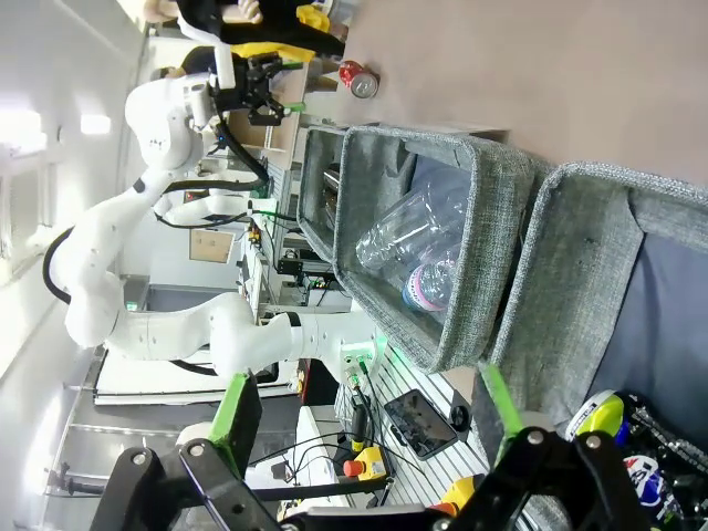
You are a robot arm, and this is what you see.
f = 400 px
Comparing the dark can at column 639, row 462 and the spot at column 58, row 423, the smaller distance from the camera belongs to the dark can at column 639, row 462.
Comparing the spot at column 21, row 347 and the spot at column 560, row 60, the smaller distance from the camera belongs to the spot at column 560, row 60.
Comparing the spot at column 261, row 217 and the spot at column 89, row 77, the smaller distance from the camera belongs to the spot at column 261, row 217.
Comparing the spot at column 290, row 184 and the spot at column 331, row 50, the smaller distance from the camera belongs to the spot at column 331, row 50.
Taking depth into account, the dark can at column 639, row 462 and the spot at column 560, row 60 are 0.35 metres apart.
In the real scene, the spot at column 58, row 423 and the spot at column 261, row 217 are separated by 2.65 metres, point to point.
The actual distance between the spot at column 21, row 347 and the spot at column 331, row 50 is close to 2.84 metres.
